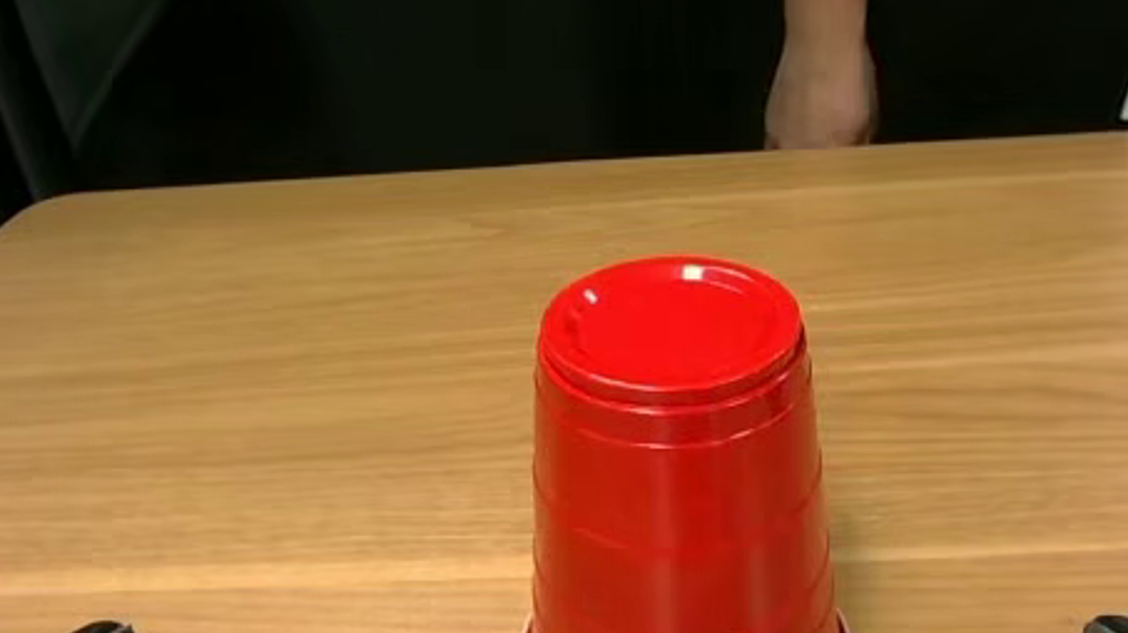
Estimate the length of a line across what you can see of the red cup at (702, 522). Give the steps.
Actual span ≈ 7.1 cm
Edge pixels: (537, 546), (823, 505)
Span in pixels = sqrt((823 - 537)^2 + (546 - 505)^2) = 289 px
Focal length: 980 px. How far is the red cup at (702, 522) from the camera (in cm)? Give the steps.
Distance = focal length * actual span / span in pixels = 980 * 7.1 / 289 = 24.1 cm
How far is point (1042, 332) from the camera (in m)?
0.41
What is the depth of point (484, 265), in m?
0.51
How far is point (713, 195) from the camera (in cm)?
55.9
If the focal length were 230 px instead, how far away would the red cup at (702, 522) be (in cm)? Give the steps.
Distance = focal length * actual span / span in pixels = 230 * 7.1 / 289 = 5.7 cm
